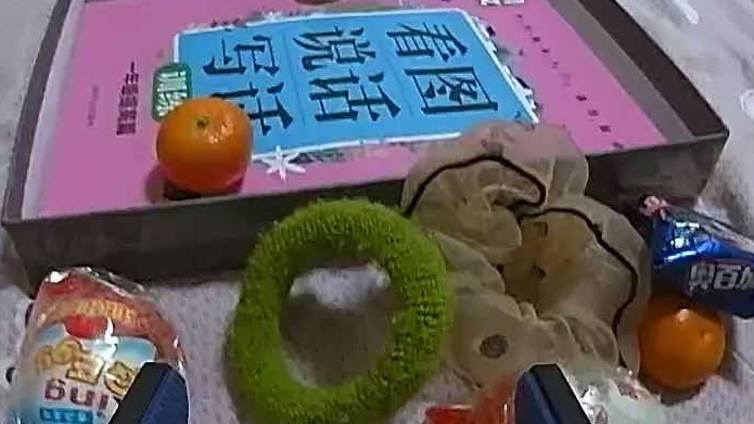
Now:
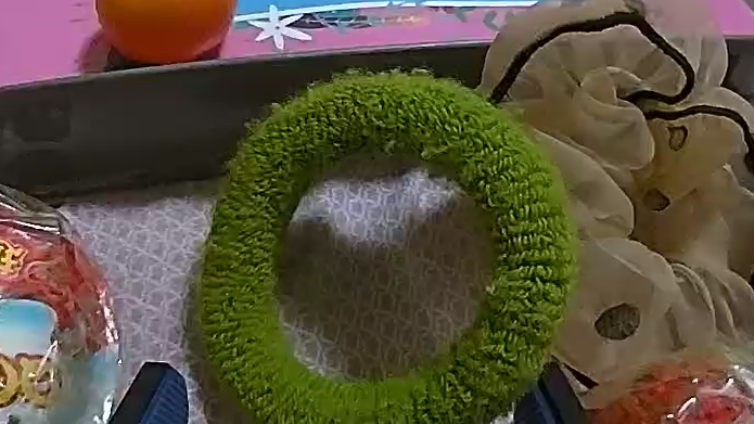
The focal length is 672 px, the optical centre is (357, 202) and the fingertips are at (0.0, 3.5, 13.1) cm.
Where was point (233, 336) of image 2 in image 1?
[254, 363]
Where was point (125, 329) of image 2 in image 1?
[186, 363]
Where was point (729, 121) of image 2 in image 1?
[576, 217]
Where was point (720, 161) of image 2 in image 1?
[581, 242]
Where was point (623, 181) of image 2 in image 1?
[499, 260]
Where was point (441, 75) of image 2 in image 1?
[373, 199]
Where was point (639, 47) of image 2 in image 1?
[505, 172]
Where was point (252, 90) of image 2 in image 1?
[262, 211]
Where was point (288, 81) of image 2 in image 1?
[284, 207]
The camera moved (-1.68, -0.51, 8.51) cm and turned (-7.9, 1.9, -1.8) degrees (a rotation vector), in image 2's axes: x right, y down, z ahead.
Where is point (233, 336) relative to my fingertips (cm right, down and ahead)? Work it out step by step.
Match in image 1: (254, 363)
Lens distortion: small
Corrected for the turn = (254, 363) rotated by (7.9, -1.9, 1.8) degrees = (230, 265)
Disparity in y = 265 − 336 = -71 px
Pixels from centre = 265 − 202 = 63 px
Depth = (focal length × move down − pixels from centre × move ahead) / disparity = (672 × (-0.51) − 63 × 8.51) / (-71) = (-342.72 − 536.13) / (-71) = -878.85 / (-71) = 12.4 cm
Right of the camera = (x − centre x) × depth / focal length = (233 − 357) × 12.4 / 672 = -2.3 cm
Down from the camera = (y − centre y) × depth / focal length = (336 − 202) × 12.4 / 672 = 2.5 cm
Offset = (right, down, depth) − fingertips = (-2.3, 2.5, 12.4) − (0.0, 3.5, 13.1) = (-2.3, -1.0, -0.7) cm
Would closing now pinch that exact spot? maybe
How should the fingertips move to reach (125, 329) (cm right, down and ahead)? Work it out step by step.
Match in image 1: (186, 363)
Lens distortion: small
Corrected for the turn = (186, 363) rotated by (7.9, -1.9, 1.8) degrees = (163, 263)
Disparity in y = 263 − 329 = -66 px
Pixels from centre = 263 − 202 = 61 px
Depth = (focal length × move down − pixels from centre × move ahead) / disparity = (672 × (-0.51) − 61 × 8.51) / (-66) = (-342.72 − 519.11) / (-66) = -861.83 / (-66) = 13.1 cm
Right of the camera ≈ -4.8 cm
Down from the camera ≈ 2.6 cm
Offset = (right, down, depth) − fingertips = (-4.8, 2.6, 13.1) − (0.0, 3.5, 13.1) = (-4.8, -0.9, 0.0) cm
Would closing now pinch that exact spot? maybe
